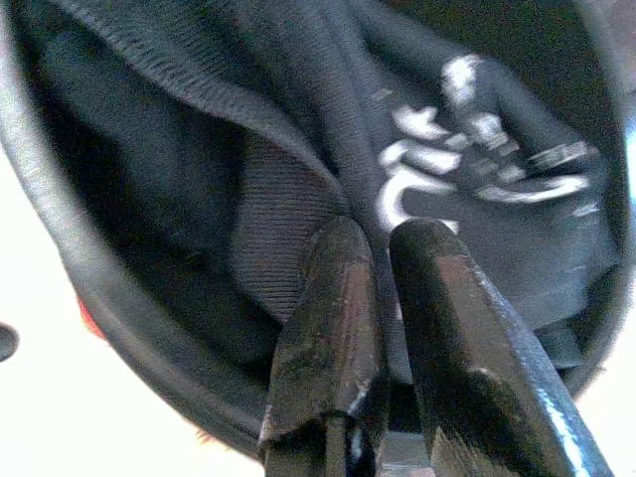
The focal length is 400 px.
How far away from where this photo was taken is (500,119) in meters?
0.196

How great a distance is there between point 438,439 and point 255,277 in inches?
2.53

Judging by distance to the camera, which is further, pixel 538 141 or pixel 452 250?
pixel 538 141

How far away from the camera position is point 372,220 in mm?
102

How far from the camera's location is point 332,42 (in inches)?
3.74

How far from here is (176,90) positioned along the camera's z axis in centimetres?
8.5

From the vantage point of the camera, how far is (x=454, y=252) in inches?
2.88

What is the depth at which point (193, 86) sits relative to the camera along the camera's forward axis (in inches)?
3.45

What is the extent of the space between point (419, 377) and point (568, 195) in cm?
15.5

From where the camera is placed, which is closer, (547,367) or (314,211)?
(547,367)

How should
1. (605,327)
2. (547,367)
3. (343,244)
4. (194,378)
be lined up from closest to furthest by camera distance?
(547,367)
(343,244)
(194,378)
(605,327)

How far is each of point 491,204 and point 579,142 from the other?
5.8cm

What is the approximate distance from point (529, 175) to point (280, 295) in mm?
147

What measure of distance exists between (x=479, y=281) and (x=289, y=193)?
0.181ft

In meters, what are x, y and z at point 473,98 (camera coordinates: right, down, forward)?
(0.072, -0.064, 0.185)

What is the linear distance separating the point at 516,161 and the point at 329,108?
128 mm

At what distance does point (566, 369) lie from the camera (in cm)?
16.9

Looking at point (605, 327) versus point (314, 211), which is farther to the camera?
point (605, 327)

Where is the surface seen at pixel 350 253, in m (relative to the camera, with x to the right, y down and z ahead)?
(0.006, 0.004, 0.078)

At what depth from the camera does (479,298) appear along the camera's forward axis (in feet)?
0.207

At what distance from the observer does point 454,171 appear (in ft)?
0.595

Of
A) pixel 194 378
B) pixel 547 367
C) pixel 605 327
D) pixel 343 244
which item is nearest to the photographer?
pixel 547 367

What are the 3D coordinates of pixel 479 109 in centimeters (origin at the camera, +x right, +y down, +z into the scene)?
(7.5, -5.9, 18.6)
